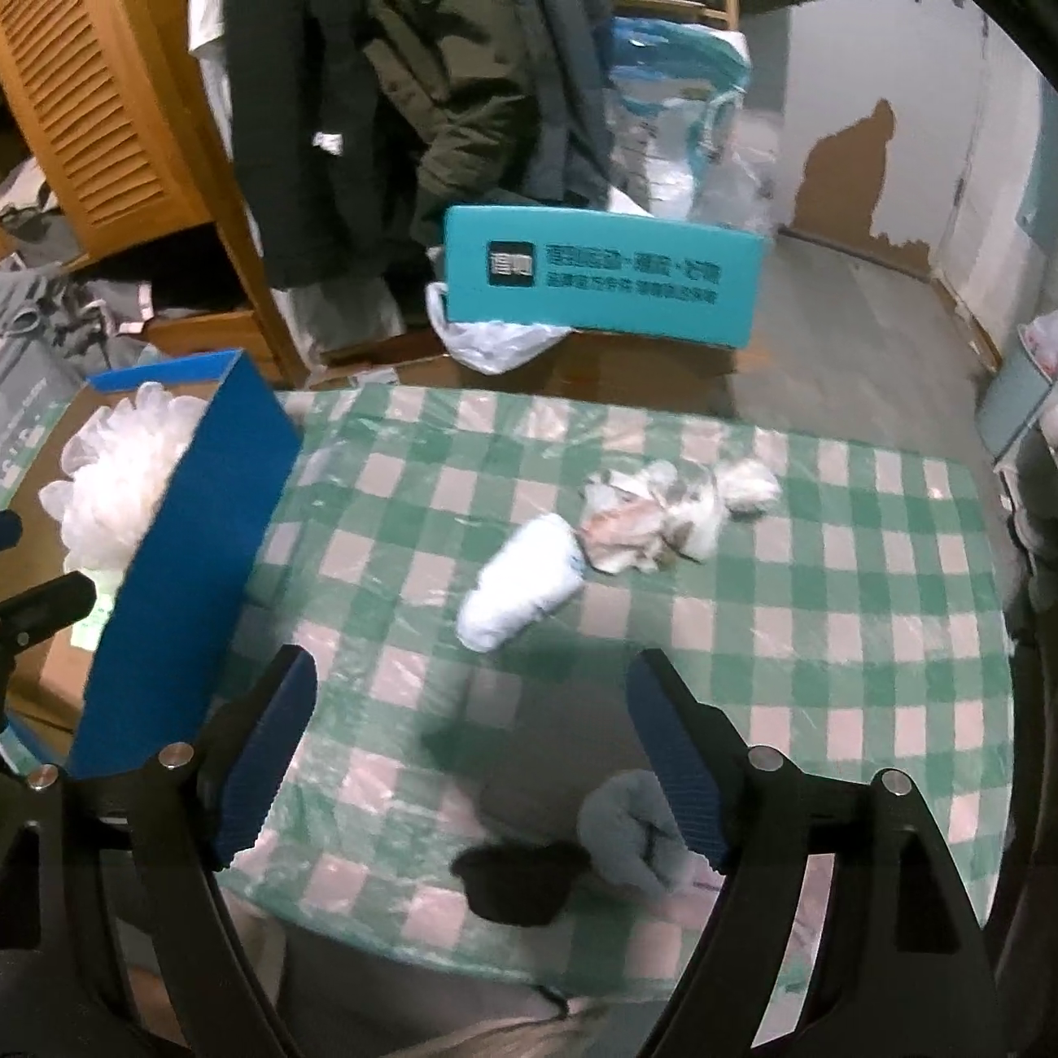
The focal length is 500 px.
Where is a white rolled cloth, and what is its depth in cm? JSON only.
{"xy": [521, 583], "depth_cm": 29.3}
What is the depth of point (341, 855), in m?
0.24
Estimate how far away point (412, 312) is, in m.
0.88
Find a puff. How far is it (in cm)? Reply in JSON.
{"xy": [118, 481], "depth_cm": 27.7}
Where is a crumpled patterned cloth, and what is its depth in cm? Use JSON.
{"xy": [663, 513], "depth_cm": 30.3}
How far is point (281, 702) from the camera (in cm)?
9.2
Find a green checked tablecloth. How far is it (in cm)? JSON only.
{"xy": [859, 652], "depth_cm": 26.6}
